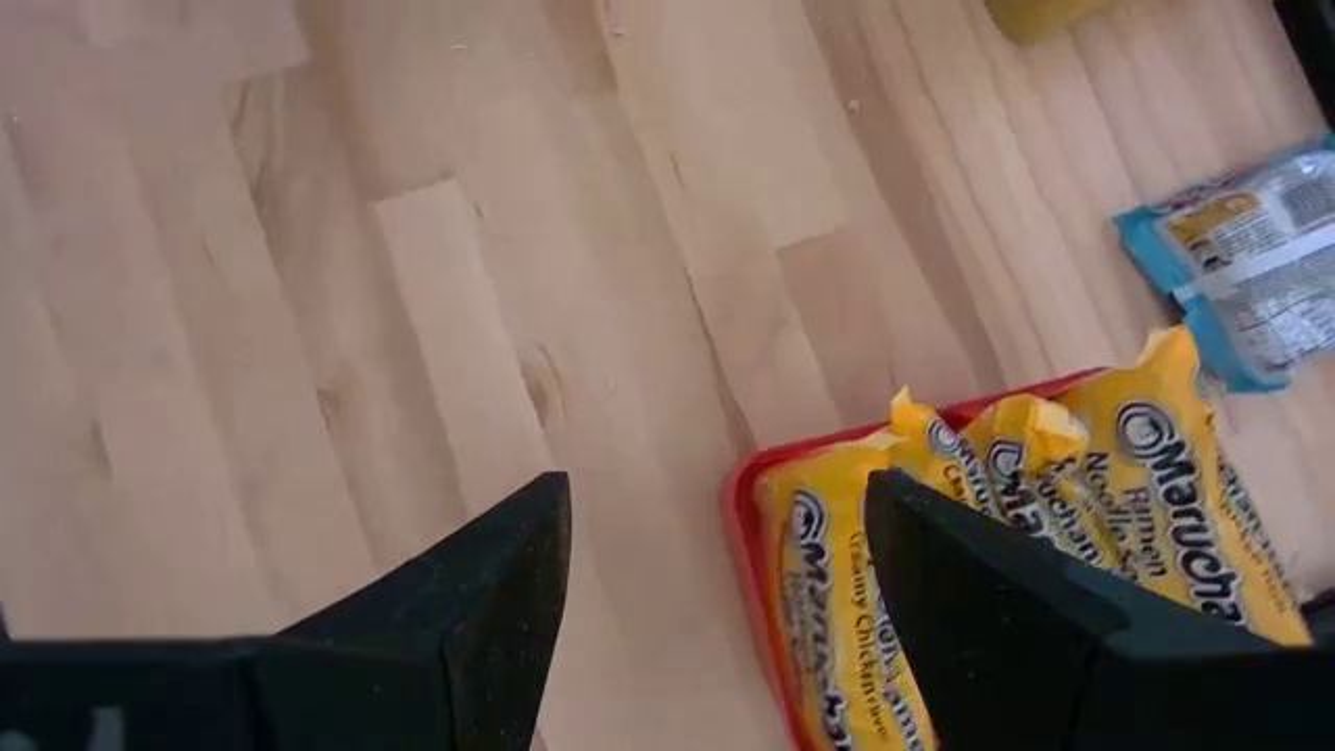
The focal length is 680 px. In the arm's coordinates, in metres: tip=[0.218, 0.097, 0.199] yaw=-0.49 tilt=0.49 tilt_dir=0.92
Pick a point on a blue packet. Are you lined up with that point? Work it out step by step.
Blue packet: at (1231, 247)
Where the gripper would land: (645, 475)
Offset right in the image ≈ 0.292 m
Offset up in the image ≈ 0.113 m
Image right, in the arm's axes = (cos(yaw), sin(yaw)) = (cos(-0.49), sin(-0.49)) = (0.882, -0.471)
Image up, in the arm's axes = (-sin(yaw), cos(yaw)) = (0.471, 0.882)
Move = offset right · image right + offset up · image up = 0.292 · (0.882, -0.471) + 0.113 · (0.471, 0.882) = (0.311, -0.038) m
Goal = tip + move = (0.218, 0.097) + (0.311, -0.038) = (0.529, 0.059) m
Distance to move = √(0.311² + (-0.038)²) = 0.313 m
Lined up (within 0.02 m)? 0.313 ≥ 0.02, so no
